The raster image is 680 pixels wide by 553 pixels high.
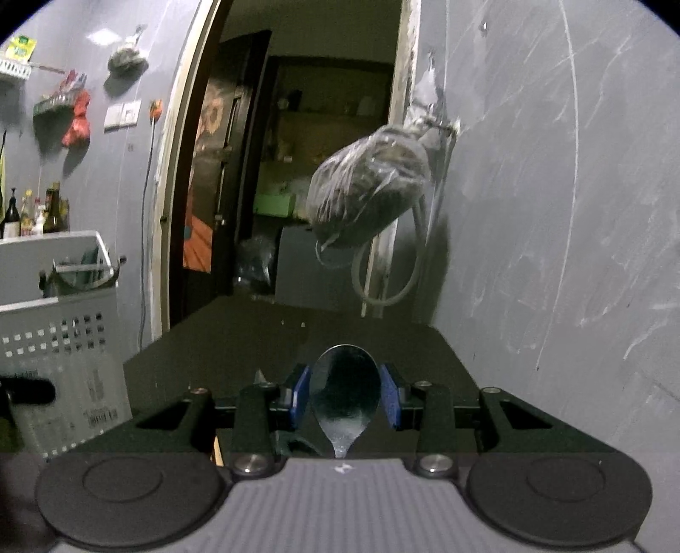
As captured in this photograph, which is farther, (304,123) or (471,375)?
(304,123)

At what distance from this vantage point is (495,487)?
4.4cm

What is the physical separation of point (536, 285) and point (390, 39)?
6.382 feet

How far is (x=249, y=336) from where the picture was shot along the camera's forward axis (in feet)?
1.572

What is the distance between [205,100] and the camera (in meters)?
1.445

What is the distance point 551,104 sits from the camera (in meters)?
0.263

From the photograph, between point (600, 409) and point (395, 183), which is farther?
point (395, 183)

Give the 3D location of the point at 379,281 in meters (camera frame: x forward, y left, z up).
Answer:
(0.897, -0.095, 0.045)

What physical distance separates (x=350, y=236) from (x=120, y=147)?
2.915 ft

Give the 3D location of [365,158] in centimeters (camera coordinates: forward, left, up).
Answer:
(55.0, -3.6, 26.0)

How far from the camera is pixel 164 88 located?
74.9cm

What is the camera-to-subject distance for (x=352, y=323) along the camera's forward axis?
62.0 centimetres

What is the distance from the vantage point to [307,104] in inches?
73.81

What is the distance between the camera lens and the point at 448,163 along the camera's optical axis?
0.691m

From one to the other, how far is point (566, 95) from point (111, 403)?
52.8 cm

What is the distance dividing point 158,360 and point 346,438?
31.8 centimetres

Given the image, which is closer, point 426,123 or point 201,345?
point 201,345

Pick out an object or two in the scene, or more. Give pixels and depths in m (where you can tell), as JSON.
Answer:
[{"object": "steel spoon", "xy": [344, 395], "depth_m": 0.144}, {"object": "holder", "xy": [55, 340]}, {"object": "filled plastic bag", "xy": [369, 191], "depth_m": 0.568}]
